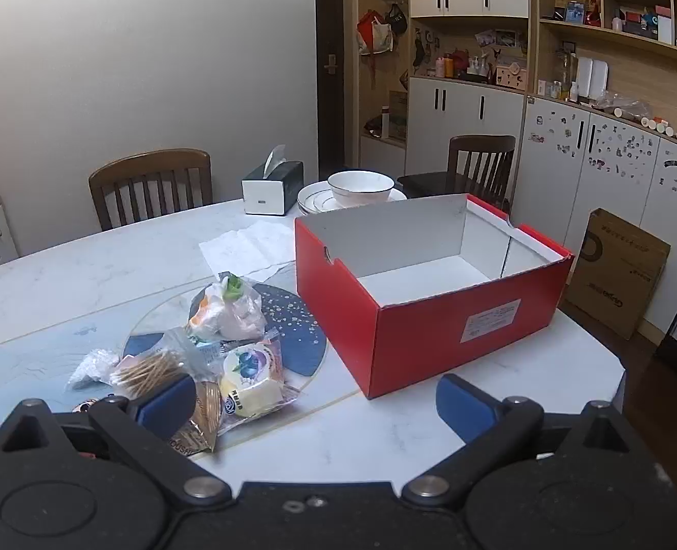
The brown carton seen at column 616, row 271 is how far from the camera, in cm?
145.4 cm, roughly.
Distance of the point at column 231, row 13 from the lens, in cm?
Its depth is about 110.5 cm.
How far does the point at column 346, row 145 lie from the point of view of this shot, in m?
That's 3.368 m.
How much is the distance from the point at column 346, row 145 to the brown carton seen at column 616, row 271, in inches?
100.8 in
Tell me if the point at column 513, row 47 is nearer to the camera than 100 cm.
No.
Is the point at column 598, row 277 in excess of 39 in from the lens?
Yes.
